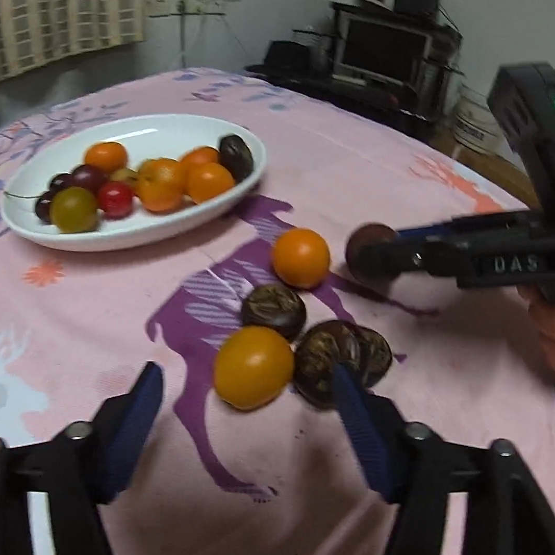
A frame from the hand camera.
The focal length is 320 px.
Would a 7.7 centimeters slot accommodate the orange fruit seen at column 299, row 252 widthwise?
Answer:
yes
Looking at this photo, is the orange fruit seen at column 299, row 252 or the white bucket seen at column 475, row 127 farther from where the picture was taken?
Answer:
white bucket
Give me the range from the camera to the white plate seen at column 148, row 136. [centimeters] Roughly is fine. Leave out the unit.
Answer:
35
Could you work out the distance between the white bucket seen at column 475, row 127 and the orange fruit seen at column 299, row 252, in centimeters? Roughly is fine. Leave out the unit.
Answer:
131
